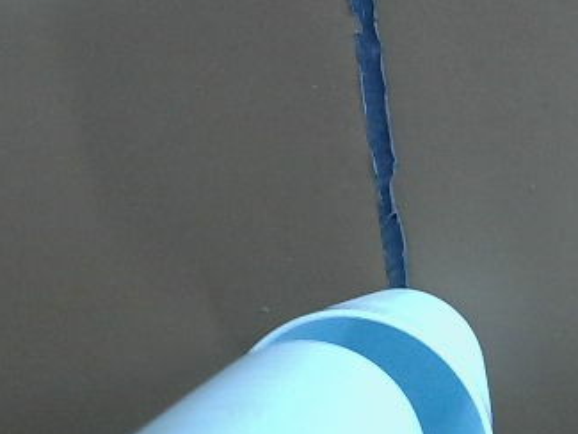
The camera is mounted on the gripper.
The point at 498,175 is at a depth of 0.29 metres.
Of the point at 89,258 and the point at 489,196, the one nearer the lens is the point at 489,196.
The range from the camera to the point at 514,315 is 0.29 metres.
The estimated depth of the point at 539,249 from the camera is 0.29 metres.
The image puts the point at 89,150 at a depth of 0.34 metres.
The point at 166,95 and the point at 89,258 sit about 0.07 metres from each other.
